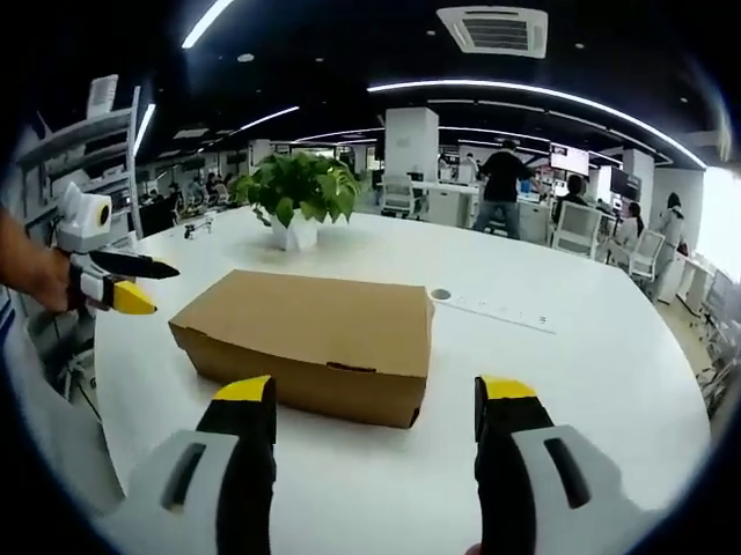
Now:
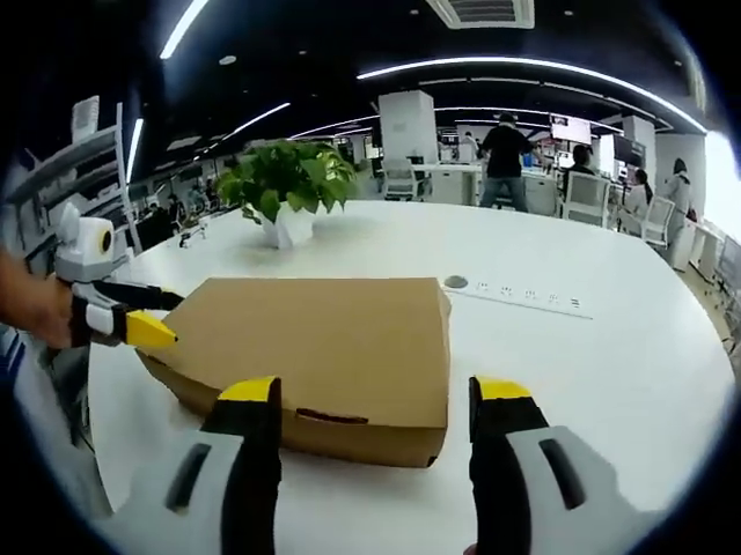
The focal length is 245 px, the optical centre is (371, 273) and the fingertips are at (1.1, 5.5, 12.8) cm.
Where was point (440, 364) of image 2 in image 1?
[423, 353]
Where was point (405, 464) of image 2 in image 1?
[391, 422]
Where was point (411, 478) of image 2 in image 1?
[396, 436]
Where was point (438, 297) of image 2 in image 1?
[425, 301]
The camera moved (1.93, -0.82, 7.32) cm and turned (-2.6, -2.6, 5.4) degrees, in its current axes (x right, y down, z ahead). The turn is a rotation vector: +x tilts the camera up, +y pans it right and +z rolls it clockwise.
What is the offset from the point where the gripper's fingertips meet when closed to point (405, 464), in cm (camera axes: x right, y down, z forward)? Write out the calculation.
Same point in image 1: (391, 422)
Lens distortion: too large to triangulate
Depth by eye: about 14.0 cm
Right of the camera: about 2.6 cm
Down from the camera: about 14.3 cm
From the fingertips = (right, down, depth) - fingertips = (2.6, 14.3, 14.0) - (1.1, 5.5, 12.8) = (1.5, 8.8, 1.2) cm
Between the fingers? no
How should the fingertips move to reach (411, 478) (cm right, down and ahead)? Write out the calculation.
Same point in image 1: (396, 436)
Lens distortion: too large to triangulate
Depth by eye: about 13.8 cm
Right of the camera: about 3.1 cm
Down from the camera: about 15.9 cm
From the fingertips = (right, down, depth) - fingertips = (3.1, 15.9, 13.8) - (1.1, 5.5, 12.8) = (2.0, 10.4, 1.0) cm
Between the fingers? no
